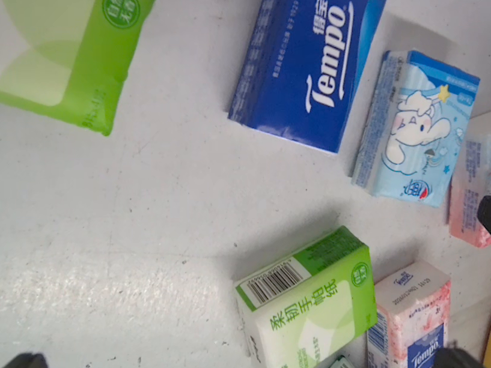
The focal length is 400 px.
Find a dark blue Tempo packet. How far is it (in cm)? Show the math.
Position in the image: (318, 17)
Opposite edges: (254, 28), (365, 62)
Size in the image = √((365 − 254)² + (62 − 28)²) = 116 px
True size ≈ 5.2 cm
Distance = focal length × true size ÷ size in the image = 400 × 5.2 ÷ 116 = 17.9 cm
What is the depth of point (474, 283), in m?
0.321
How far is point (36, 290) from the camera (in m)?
0.171
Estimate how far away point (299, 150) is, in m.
0.215
